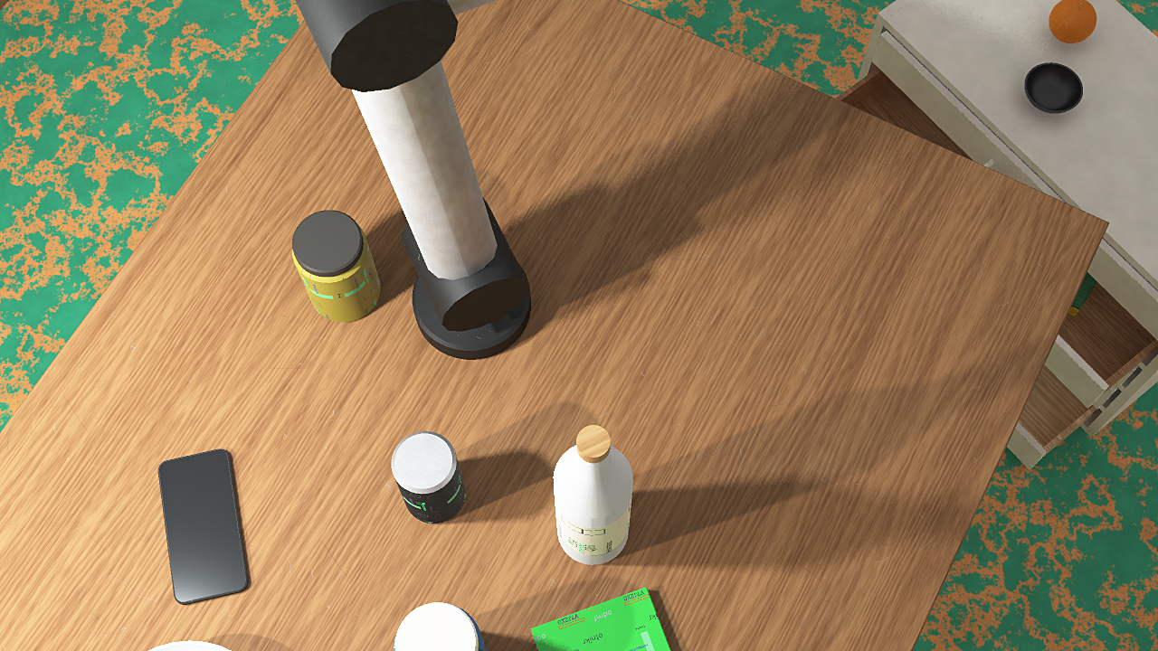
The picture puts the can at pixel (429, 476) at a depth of one hundred forty-seven centimetres.
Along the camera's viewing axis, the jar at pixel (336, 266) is one hundred fifty-five centimetres out.
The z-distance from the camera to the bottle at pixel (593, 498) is one hundred thirty-seven centimetres.
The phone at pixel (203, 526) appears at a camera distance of one hundred fifty-seven centimetres.
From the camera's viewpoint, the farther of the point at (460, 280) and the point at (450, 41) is the point at (460, 280).
